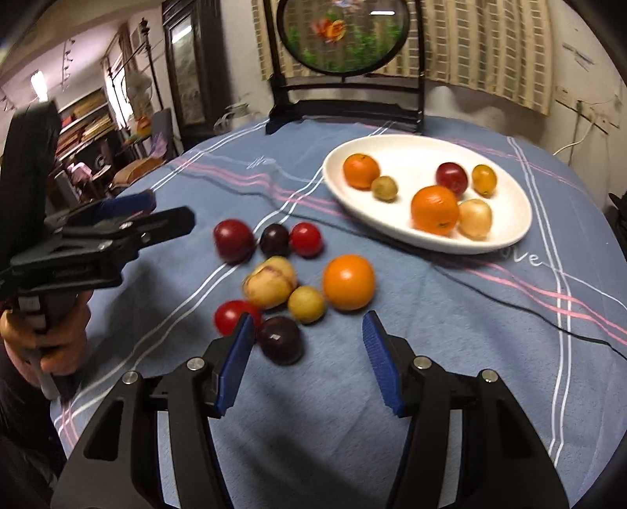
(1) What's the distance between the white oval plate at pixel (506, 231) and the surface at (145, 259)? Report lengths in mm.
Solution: 399 mm or so.
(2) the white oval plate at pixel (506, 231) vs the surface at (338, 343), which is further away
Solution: The white oval plate at pixel (506, 231) sits farther back.
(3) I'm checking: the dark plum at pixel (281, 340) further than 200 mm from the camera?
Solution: No
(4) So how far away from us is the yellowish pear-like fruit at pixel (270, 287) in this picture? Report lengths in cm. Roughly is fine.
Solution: The depth is 16 cm.
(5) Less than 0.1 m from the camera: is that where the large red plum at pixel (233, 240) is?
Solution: No
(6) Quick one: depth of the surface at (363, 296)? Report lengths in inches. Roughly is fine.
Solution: 6 in or so.
